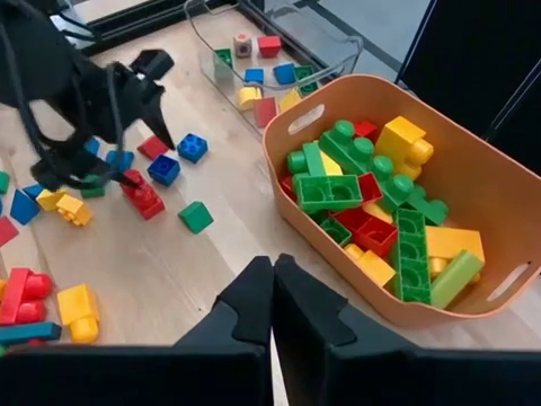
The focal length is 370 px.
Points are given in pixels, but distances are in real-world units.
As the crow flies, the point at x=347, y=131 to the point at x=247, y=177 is 14.8 centimeters.
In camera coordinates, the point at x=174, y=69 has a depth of 63.1 centimeters.
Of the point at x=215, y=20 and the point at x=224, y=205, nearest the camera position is the point at x=224, y=205.
